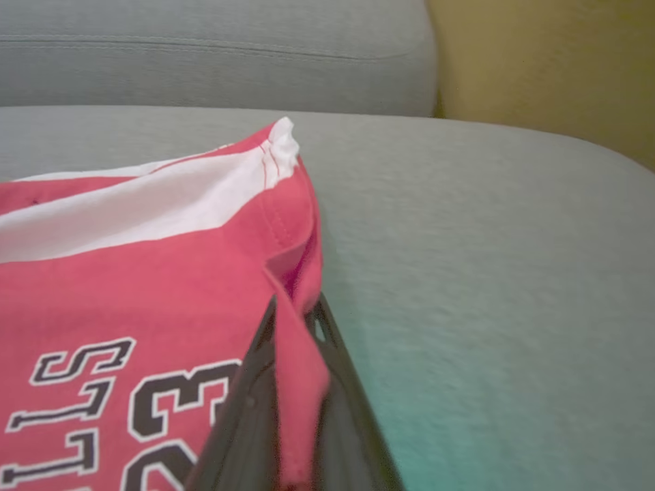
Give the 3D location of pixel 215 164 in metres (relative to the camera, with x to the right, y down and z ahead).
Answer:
(-0.055, -0.039, 0.164)

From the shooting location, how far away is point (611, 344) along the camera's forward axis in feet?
0.496

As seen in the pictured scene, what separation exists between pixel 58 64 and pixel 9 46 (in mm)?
40

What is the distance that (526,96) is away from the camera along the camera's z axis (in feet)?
1.130

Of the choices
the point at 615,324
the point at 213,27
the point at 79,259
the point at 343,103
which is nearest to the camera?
the point at 79,259

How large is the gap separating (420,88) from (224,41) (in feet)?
0.654

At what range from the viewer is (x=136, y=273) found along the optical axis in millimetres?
132

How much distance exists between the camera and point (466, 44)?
36.6cm

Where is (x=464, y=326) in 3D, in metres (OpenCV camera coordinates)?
(0.057, 0.034, 0.145)

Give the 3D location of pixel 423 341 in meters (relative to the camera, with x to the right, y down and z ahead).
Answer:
(0.038, 0.039, 0.137)

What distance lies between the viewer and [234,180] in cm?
16.3

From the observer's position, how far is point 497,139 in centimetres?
24.2

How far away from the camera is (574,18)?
0.949 ft

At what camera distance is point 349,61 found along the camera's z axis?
1.059 ft

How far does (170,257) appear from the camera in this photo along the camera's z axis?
0.456 ft

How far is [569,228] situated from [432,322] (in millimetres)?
110

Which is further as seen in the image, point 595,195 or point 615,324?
point 595,195

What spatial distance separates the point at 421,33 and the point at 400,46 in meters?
0.037

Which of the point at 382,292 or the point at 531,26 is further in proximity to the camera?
the point at 531,26

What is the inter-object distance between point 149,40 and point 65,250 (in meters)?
0.223

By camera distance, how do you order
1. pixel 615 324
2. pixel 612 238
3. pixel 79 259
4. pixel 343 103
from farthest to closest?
pixel 343 103, pixel 612 238, pixel 615 324, pixel 79 259

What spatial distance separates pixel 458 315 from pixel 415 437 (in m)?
0.055

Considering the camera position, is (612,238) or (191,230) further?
(612,238)
